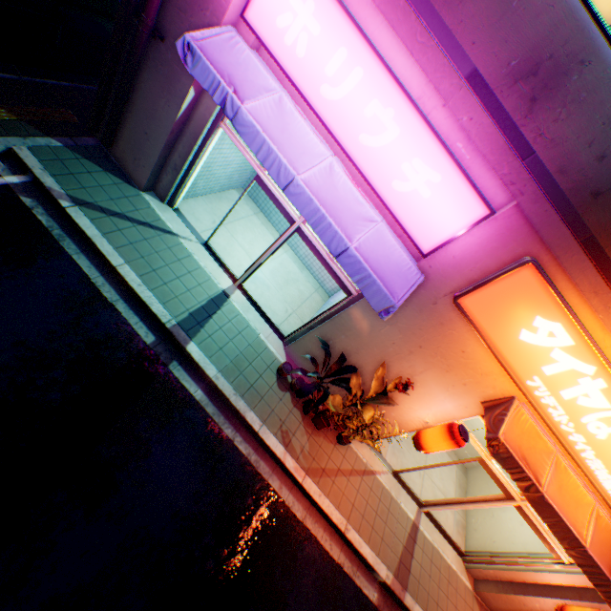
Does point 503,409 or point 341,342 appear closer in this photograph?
point 503,409

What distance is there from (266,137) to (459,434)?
5.91 m

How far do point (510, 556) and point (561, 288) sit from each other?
23.4 ft

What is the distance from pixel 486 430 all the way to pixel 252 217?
7827mm

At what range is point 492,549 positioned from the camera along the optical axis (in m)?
7.99

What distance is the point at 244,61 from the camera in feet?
15.8

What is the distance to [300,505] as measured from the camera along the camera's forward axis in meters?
6.09

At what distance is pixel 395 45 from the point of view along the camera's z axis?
429 centimetres

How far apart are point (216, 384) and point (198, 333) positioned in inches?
42.6

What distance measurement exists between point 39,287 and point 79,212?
1673mm

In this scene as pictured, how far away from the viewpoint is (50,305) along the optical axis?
16.1 ft

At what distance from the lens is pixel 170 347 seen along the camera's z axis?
5.86 m

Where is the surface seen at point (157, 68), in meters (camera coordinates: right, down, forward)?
(-2.64, -4.22, 5.44)

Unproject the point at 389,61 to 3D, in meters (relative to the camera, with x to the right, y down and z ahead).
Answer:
(1.20, -3.51, 4.40)

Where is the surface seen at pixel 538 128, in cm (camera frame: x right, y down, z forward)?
(277, -210, 363)

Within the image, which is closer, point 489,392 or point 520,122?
point 520,122

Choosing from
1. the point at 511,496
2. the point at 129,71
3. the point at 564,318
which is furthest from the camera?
the point at 511,496

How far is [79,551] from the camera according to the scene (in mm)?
3859

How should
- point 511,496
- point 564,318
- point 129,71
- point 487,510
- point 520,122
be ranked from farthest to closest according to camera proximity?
point 487,510, point 511,496, point 129,71, point 564,318, point 520,122

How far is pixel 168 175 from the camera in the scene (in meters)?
6.73

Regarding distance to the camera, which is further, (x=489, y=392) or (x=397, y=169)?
(x=489, y=392)

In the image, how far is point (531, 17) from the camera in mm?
3279

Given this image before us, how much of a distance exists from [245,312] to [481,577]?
9195 millimetres
